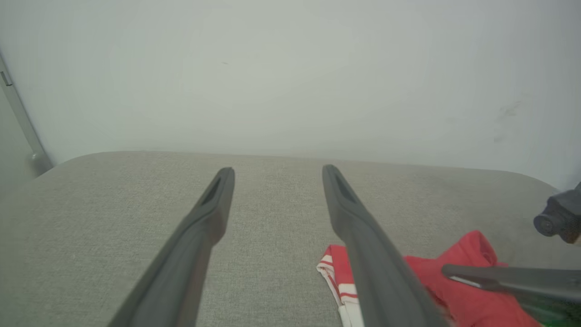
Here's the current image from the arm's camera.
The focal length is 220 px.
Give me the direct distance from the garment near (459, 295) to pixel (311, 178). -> Looks like 26.6 cm.
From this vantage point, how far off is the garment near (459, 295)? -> Roughly 16.2 cm.
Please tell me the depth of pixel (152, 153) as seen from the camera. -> 46.0 cm, roughly.
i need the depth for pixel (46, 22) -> Its depth is about 48.6 cm.
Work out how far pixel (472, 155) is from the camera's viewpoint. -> 71.3 cm from the camera.
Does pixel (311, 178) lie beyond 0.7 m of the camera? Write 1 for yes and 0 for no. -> 0
